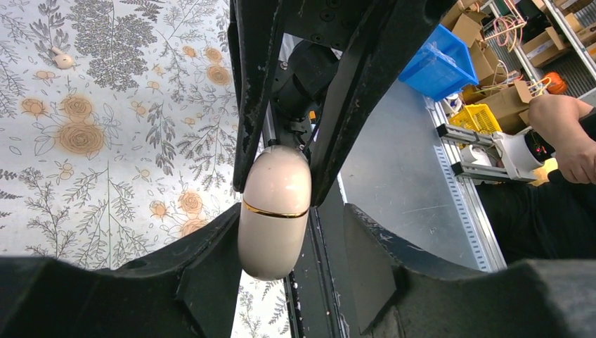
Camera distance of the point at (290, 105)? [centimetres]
49.2
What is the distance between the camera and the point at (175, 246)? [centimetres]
9.0
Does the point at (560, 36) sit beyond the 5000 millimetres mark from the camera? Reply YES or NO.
NO
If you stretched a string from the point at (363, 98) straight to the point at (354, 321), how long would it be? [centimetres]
41.0
